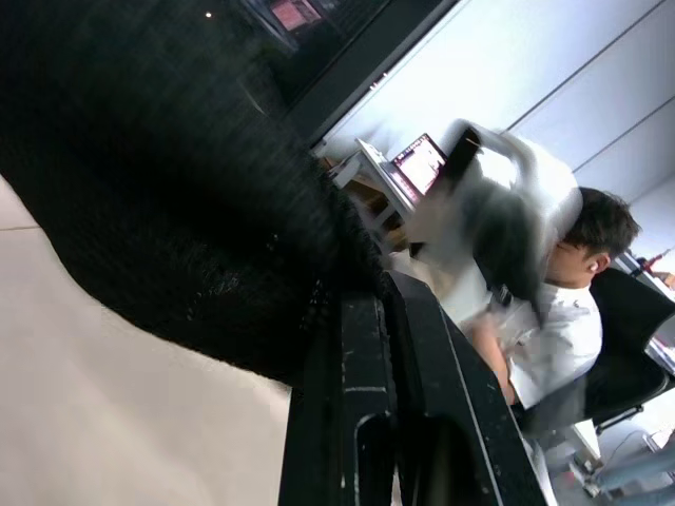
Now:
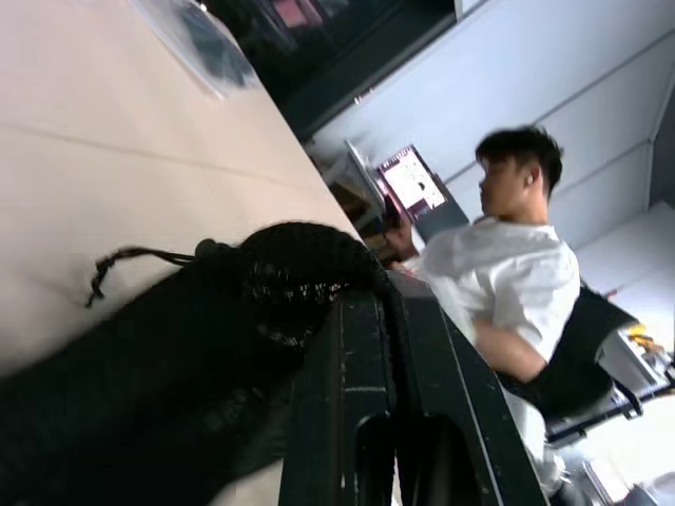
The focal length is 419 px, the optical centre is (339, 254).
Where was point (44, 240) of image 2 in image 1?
[16, 336]
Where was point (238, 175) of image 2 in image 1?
hidden
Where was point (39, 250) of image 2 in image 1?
[11, 347]
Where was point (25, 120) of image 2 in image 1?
out of view
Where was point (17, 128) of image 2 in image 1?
out of view
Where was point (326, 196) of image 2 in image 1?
hidden
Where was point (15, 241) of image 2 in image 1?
out of view
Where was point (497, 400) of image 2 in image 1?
on the gripper
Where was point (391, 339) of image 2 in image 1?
on the gripper
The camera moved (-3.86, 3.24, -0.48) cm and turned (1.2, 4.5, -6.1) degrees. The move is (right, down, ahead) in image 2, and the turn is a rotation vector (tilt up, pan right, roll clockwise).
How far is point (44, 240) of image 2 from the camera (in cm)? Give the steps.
In image 1: (16, 336)
Lens distortion: too large to triangulate
Depth by eye: about 18.9 cm
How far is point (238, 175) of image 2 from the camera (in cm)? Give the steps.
In image 1: hidden, so can't triangulate
Depth by eye: about 43.7 cm
